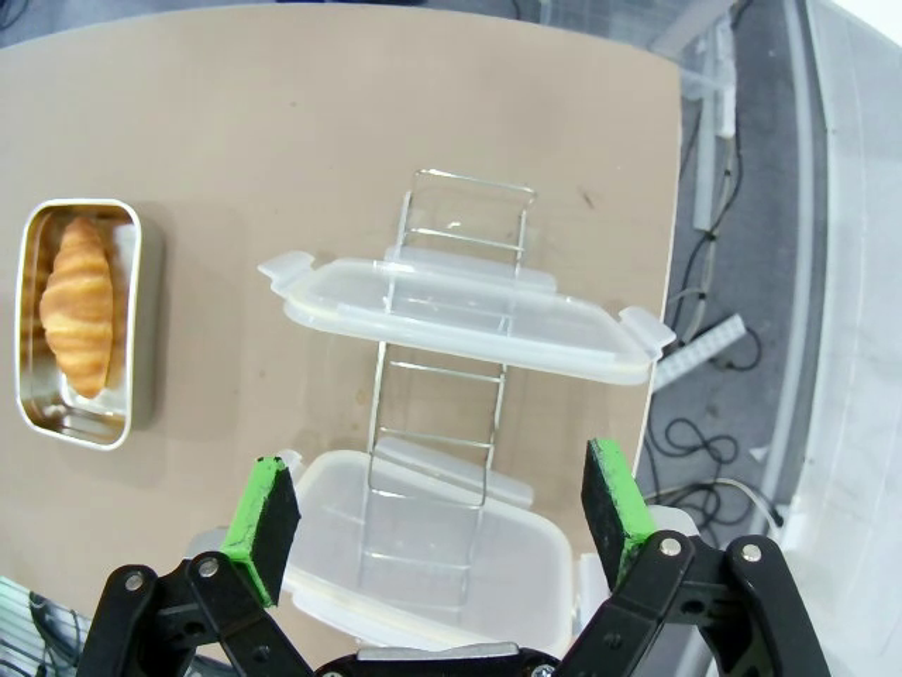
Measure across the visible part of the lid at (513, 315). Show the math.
Real size ≈ 22.3 cm
Edge pixels: (259, 268), (667, 344)
Apparent size = √((667 − 259)² + (344 − 268)²) = 415 px
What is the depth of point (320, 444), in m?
0.381
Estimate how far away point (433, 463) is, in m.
0.382
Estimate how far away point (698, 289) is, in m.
1.293
